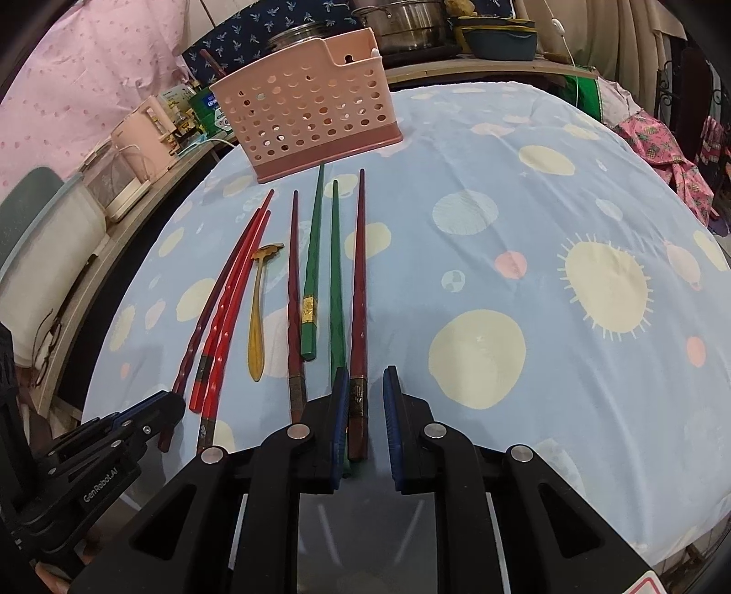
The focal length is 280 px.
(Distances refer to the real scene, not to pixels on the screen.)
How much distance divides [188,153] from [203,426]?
784 millimetres

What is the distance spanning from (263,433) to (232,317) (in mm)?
88

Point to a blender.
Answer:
(121, 182)

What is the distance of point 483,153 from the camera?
0.215 m

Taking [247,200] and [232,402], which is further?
[247,200]

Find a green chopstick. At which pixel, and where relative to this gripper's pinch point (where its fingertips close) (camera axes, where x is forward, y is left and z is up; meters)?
[337,273], offset (0.046, 0.020, 0.057)

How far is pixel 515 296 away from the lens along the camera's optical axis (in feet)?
0.431

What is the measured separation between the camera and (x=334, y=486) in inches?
2.56

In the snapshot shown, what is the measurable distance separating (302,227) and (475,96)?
0.378 metres

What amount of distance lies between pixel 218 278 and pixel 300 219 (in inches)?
3.40

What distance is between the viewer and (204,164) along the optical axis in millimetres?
602

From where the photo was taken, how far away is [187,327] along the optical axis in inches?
7.71

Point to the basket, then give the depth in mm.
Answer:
[306,123], 253 mm

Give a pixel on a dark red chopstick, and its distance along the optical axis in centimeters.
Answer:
[358,292], 16.1 centimeters

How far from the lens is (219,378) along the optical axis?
0.155 m

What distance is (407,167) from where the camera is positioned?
0.231 meters

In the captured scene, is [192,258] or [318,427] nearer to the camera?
[318,427]

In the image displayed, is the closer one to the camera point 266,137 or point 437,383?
point 437,383

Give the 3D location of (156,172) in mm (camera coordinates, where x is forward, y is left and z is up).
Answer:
(574, 604, 386)

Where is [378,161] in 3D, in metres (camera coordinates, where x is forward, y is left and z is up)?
(0.250, -0.011, 0.141)

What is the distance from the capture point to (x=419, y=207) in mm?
192
